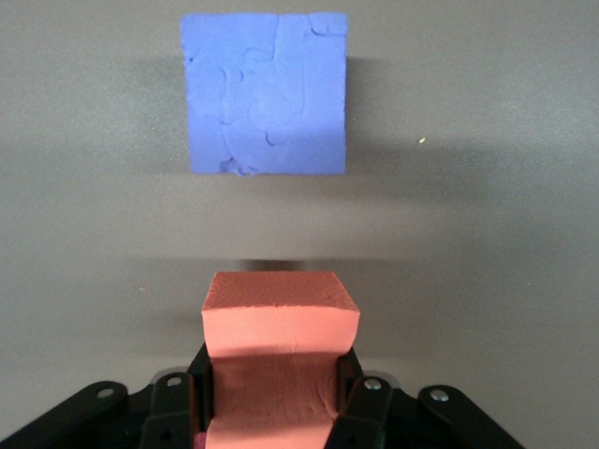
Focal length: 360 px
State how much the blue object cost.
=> Can't tell from the photo
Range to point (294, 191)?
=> ~20.5 cm
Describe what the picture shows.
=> A black gripper holds an orange-pink block above a plain grey surface, with a blue block lying ahead of it.
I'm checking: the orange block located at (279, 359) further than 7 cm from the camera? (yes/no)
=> yes
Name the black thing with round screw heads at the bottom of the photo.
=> A gripper
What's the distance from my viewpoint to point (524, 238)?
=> ~21.2 cm
